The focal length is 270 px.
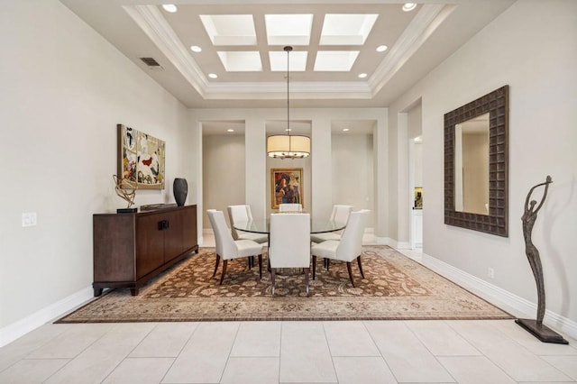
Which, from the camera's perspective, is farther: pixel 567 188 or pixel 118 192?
pixel 118 192

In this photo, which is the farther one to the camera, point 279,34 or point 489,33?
point 279,34

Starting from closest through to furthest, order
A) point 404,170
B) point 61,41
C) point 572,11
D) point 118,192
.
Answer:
point 572,11 < point 61,41 < point 118,192 < point 404,170

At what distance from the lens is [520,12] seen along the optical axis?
2576 millimetres

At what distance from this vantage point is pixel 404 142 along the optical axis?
5418mm

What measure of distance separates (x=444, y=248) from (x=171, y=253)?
12.5ft

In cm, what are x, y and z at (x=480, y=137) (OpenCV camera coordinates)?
(218, -62, 311)

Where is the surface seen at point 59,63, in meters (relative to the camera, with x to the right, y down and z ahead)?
(-2.15, -1.20, 2.57)

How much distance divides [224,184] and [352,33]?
5.18 m

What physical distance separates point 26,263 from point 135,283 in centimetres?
95

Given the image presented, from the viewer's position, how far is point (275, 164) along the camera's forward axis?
26.0 ft

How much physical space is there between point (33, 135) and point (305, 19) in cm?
328

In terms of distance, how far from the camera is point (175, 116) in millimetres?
5203

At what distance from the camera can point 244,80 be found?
5039 mm

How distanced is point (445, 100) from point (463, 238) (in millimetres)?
1869

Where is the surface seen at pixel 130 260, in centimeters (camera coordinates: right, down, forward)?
(-171, 74, 296)

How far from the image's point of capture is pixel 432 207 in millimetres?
4137

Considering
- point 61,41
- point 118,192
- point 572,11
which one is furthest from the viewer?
point 118,192

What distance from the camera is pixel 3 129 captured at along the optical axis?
208cm

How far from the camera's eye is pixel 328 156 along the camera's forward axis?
5.86 m

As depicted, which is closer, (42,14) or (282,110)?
(42,14)

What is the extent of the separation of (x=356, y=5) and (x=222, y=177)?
224 inches

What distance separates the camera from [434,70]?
4.06m
